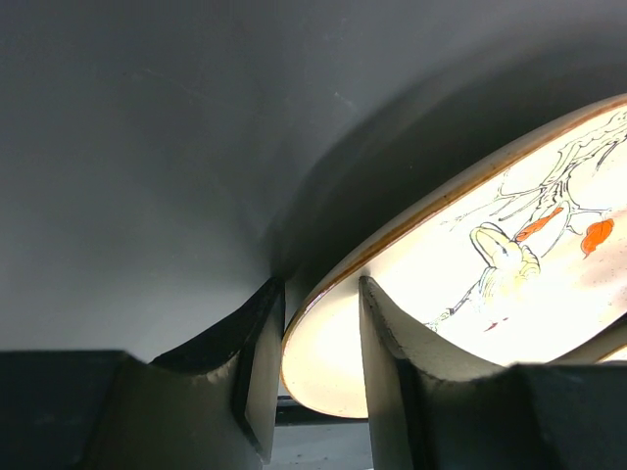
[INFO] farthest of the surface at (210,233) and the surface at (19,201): the surface at (210,233)
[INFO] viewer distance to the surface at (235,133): 10 centimetres
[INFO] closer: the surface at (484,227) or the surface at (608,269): the surface at (484,227)
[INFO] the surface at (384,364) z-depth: 7 centimetres
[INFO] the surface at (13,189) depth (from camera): 9 centimetres
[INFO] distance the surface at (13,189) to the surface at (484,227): 15 centimetres
